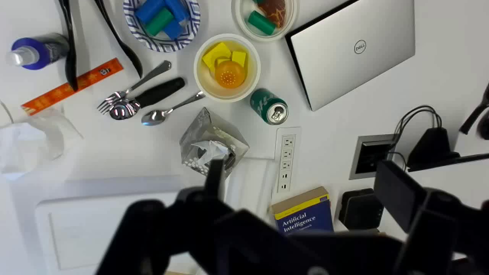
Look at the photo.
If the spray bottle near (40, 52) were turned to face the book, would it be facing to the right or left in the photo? right
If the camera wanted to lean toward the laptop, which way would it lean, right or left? right
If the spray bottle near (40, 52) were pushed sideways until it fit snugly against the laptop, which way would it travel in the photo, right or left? right
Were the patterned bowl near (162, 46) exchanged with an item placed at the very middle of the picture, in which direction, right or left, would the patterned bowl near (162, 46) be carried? right
